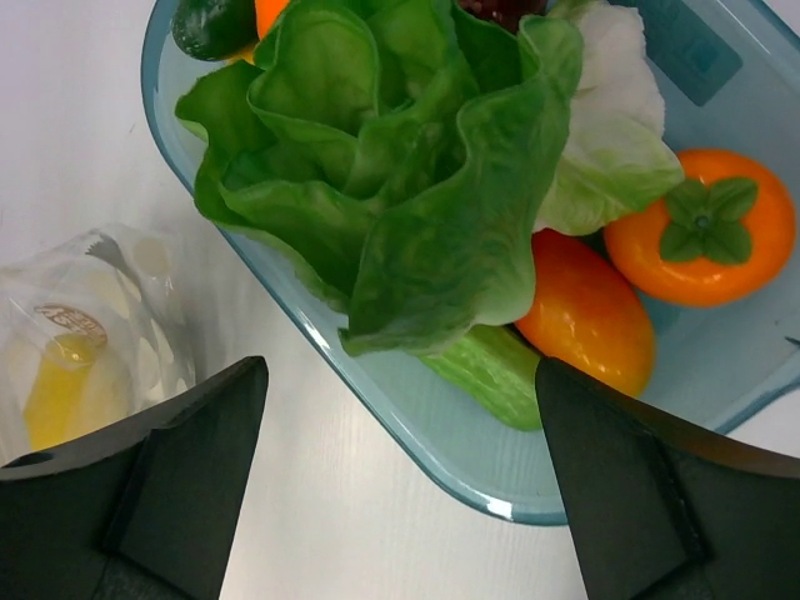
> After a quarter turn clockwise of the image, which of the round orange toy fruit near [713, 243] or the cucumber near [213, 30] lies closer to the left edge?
the round orange toy fruit
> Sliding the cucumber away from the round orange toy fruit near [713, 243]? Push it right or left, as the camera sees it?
left
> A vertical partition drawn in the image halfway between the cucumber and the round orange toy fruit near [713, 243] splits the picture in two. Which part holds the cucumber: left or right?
left
